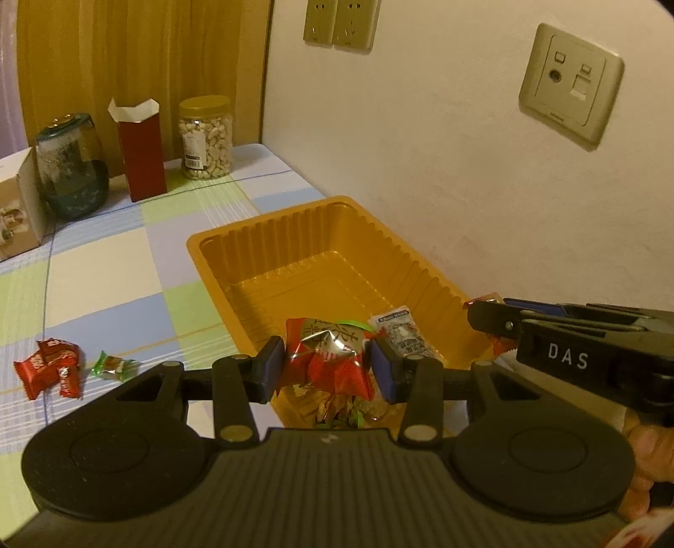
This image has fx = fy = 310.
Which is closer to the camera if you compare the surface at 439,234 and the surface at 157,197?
The surface at 439,234.
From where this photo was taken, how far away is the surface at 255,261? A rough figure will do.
Around 0.35 m.
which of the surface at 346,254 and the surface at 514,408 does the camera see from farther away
The surface at 346,254.
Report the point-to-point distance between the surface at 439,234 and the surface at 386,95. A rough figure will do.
Around 0.18 m.
